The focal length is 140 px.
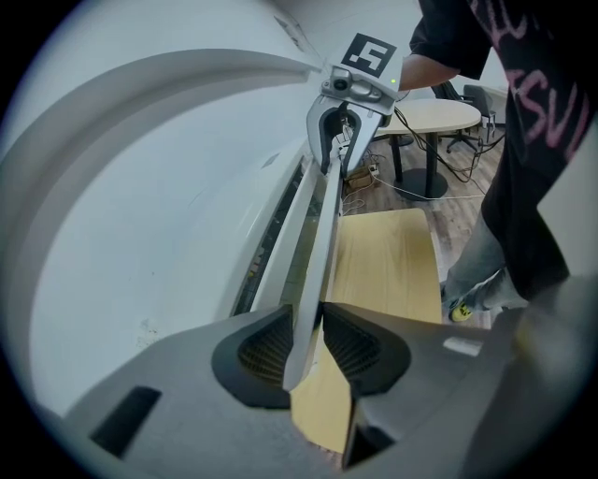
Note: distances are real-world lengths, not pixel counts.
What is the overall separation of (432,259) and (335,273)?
235 millimetres

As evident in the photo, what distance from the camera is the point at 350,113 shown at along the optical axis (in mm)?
149

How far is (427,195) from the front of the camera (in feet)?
3.400

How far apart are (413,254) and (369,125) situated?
28.6cm

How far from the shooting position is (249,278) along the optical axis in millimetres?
128

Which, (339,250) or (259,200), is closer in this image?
(259,200)

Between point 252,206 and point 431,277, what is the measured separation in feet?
1.185

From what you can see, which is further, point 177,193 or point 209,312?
point 177,193

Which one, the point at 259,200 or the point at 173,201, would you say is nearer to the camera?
the point at 259,200

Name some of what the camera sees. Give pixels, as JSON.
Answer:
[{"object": "door handle", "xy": [322, 215]}]

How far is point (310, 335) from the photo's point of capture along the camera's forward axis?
10.3cm

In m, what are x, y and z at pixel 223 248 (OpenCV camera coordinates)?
(-0.086, 0.012, 0.142)

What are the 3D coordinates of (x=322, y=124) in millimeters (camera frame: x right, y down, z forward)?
(28, -155, 163)

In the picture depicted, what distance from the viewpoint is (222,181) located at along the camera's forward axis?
464 millimetres

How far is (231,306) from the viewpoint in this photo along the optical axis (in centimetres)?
10.6

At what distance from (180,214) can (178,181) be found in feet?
0.354

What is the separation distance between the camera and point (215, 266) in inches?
5.17

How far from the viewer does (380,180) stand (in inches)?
58.58
